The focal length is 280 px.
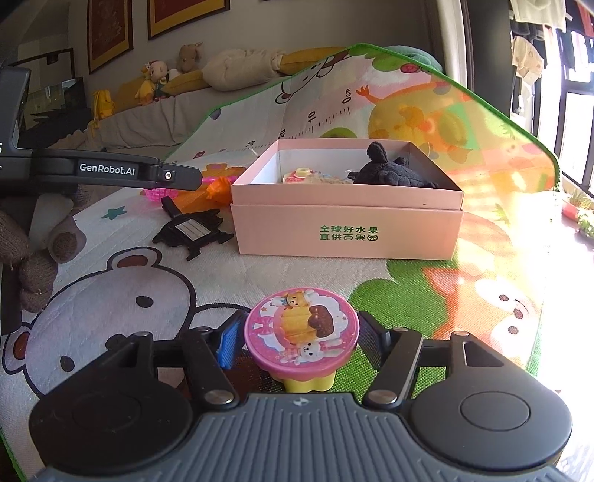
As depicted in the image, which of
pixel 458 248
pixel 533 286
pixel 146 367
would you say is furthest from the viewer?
pixel 458 248

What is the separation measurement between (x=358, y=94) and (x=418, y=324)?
50.8 centimetres

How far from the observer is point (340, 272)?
0.230m

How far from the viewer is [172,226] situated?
304mm

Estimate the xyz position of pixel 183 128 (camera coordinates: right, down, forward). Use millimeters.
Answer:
(-649, -680, 1338)

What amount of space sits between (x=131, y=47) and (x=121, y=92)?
37.1cm

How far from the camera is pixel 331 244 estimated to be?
0.238m

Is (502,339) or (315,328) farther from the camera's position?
(502,339)

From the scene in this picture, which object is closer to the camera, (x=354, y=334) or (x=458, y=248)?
(x=354, y=334)

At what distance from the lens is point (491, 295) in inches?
7.40

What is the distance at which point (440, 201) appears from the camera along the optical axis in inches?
7.92

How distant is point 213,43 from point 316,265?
66.15 inches

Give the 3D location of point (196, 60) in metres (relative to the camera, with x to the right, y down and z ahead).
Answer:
(-0.627, -1.152, 1.306)

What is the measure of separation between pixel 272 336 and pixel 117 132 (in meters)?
2.103

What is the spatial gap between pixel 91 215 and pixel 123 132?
163.0cm

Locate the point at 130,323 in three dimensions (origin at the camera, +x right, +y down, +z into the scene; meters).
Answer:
(-0.135, 0.058, 0.185)

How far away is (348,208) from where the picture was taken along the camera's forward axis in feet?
0.711

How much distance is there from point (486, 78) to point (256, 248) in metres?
1.102

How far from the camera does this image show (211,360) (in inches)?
2.81

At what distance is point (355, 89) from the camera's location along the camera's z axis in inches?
20.40

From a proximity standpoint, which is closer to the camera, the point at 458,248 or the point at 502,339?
the point at 502,339

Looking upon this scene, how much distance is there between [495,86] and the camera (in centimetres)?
73.5

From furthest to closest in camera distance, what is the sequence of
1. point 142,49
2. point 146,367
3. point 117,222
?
point 142,49 → point 117,222 → point 146,367
